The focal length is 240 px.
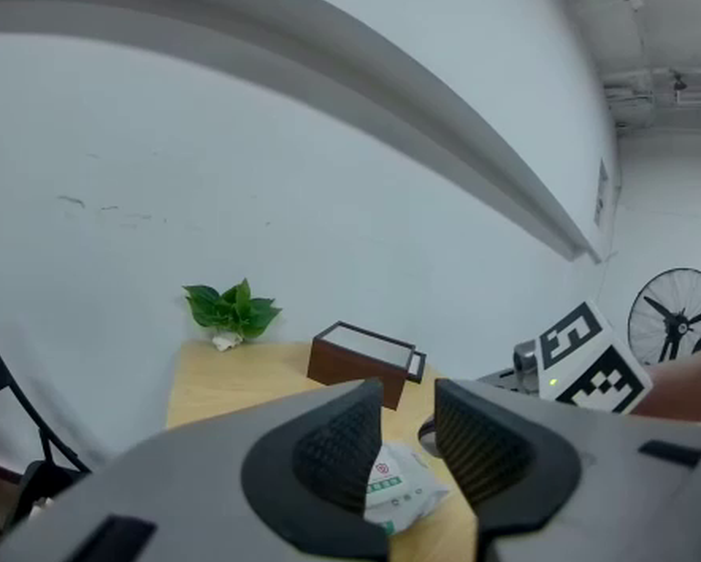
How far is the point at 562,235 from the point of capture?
130.3 centimetres

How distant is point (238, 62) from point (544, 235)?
1691mm

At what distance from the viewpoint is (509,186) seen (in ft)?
2.929

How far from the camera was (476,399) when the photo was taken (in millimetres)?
84

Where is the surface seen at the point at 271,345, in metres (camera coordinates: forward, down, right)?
(0.627, 0.166, -0.206)

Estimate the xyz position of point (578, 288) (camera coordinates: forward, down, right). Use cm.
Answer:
(171.3, 12.1, 223.7)

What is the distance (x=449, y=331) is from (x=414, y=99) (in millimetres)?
877

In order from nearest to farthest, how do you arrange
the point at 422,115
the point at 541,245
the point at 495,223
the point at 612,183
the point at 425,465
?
the point at 425,465, the point at 422,115, the point at 495,223, the point at 541,245, the point at 612,183

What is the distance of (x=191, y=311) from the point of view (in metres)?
0.541

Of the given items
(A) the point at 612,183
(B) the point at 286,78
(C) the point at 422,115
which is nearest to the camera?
(B) the point at 286,78

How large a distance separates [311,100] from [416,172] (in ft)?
1.217

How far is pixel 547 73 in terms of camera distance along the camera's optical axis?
0.637 meters

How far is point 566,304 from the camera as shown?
5.421 feet

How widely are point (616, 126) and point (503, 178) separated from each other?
2739mm

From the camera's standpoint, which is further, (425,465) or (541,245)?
(541,245)

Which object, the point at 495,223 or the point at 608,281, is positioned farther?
the point at 608,281

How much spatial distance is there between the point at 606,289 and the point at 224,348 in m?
3.159

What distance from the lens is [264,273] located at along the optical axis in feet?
1.959

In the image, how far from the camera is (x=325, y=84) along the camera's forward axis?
0.513m

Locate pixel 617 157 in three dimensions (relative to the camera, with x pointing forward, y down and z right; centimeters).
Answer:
(147.5, -144.1, 305.4)

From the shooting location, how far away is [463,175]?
30.26 inches

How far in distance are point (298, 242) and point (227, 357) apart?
317mm

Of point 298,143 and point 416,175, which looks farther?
point 416,175
